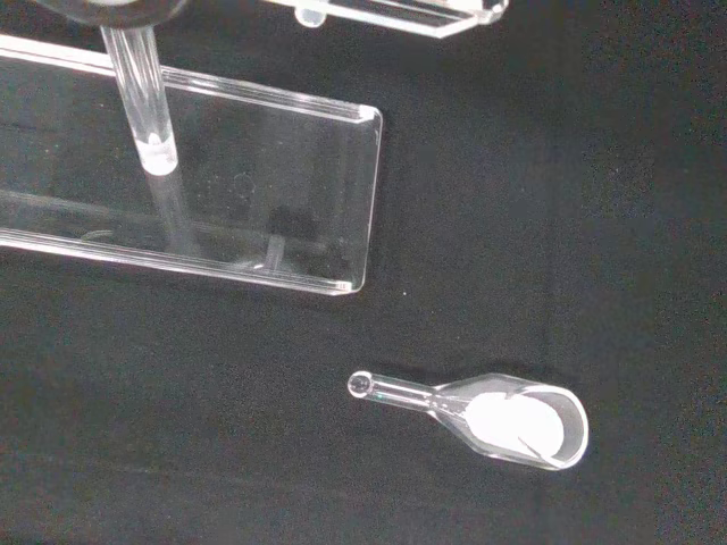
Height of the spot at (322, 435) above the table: 0.0 centimeters.
